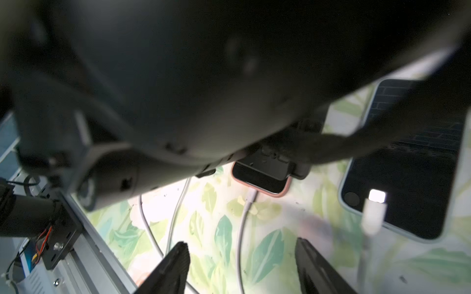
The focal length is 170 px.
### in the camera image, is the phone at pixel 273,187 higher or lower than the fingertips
higher

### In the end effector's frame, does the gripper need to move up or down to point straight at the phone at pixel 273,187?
down

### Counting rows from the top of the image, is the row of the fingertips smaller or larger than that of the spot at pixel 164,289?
smaller

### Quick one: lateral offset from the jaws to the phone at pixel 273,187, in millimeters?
right: 40 mm

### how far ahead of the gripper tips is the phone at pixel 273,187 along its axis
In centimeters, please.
~9.1 cm

